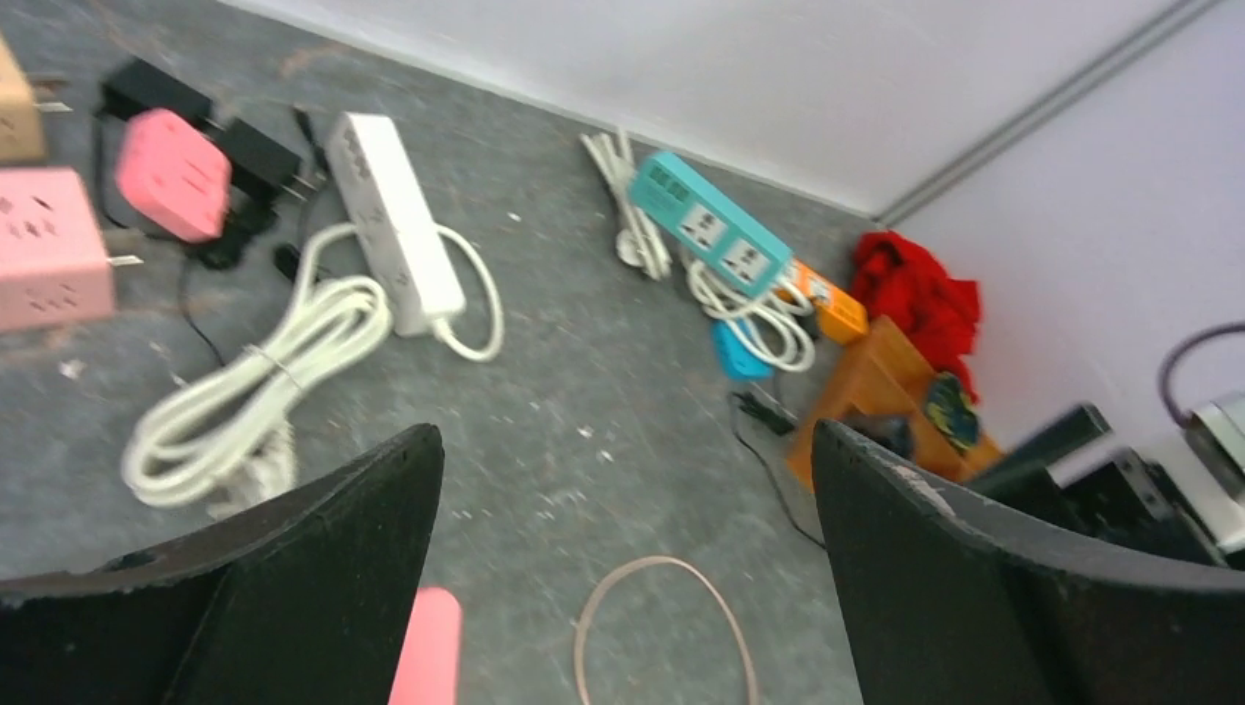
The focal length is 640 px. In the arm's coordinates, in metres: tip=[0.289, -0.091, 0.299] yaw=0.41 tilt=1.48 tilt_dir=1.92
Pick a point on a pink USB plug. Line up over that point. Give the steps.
Pink USB plug: pixel (171, 165)
Going straight down, the gripper lands at: (351, 627)
Error right in the image ≈ -0.162 m
Error up in the image ≈ 0.225 m
Image right, in the arm's axes = (cos(yaw), sin(yaw)) = (cos(0.41), sin(0.41)) = (0.917, 0.399)
Image up, in the arm's axes = (-sin(yaw), cos(yaw)) = (-0.399, 0.917)
Move = error right * image right + error up * image up = -0.162 * (0.917, 0.399) + 0.225 * (-0.399, 0.917) = (-0.238, 0.142) m
Goal = tip + move = (0.289, -0.091) + (-0.238, 0.142) = (0.051, 0.051) m
Distance to move = sqrt((-0.238)^2 + 0.142^2) = 0.277 m
Lined up before moving (within 0.02 m)? 0.277 >= 0.02, so no
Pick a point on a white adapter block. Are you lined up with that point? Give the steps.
White adapter block: pixel (382, 194)
Going straight down, the gripper lands at: (351, 627)
Error right in the image ≈ -0.051 m, ignoring height (the point only appears right of the landing spot because of the viewpoint)
Error up in the image ≈ 0.257 m
Image right, in the arm's axes = (cos(yaw), sin(yaw)) = (cos(0.41), sin(0.41)) = (0.917, 0.399)
Image up, in the arm's axes = (-sin(yaw), cos(yaw)) = (-0.399, 0.917)
Move = error right * image right + error up * image up = -0.051 * (0.917, 0.399) + 0.257 * (-0.399, 0.917) = (-0.149, 0.215) m
Goal = tip + move = (0.289, -0.091) + (-0.149, 0.215) = (0.140, 0.124) m
Distance to move = sqrt((-0.149)^2 + 0.215^2) = 0.262 m
Lined up (within 0.02 m)? 0.262 >= 0.02, so no
